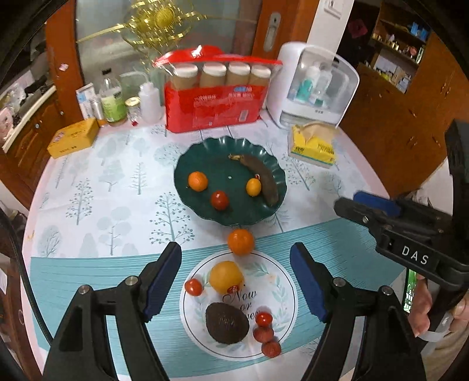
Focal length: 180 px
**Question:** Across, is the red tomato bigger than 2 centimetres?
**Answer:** yes

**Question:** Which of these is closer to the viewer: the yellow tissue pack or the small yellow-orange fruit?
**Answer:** the small yellow-orange fruit

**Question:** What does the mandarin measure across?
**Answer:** 4.1 centimetres

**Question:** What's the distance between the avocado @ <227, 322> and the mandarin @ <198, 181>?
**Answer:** 25.2 centimetres

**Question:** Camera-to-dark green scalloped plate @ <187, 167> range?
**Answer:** 38.6 centimetres

